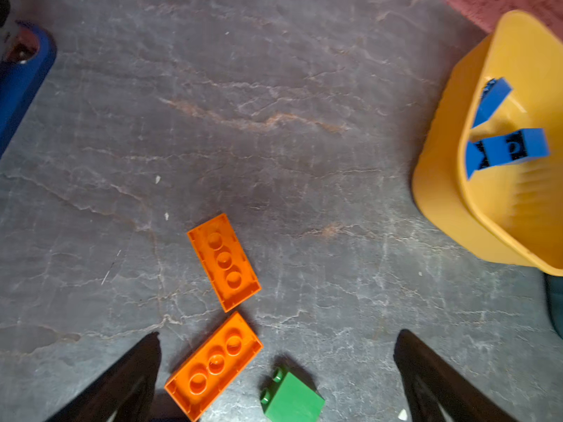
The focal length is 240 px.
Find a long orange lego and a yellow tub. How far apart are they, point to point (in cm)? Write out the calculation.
Long orange lego: at (211, 368), depth ≈ 17.4 cm
Yellow tub: at (518, 214), depth ≈ 28.0 cm
Difference across the image ≈ 34.8 cm
Depth difference = 28.0 − 17.4 = 10.6 cm
Total distance = √(difference across the image² + depth difference²) = √(34.8² + 10.6²) = 36.4 cm
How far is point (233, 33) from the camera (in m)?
0.233
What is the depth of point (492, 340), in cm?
25.6
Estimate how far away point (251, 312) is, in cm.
19.6
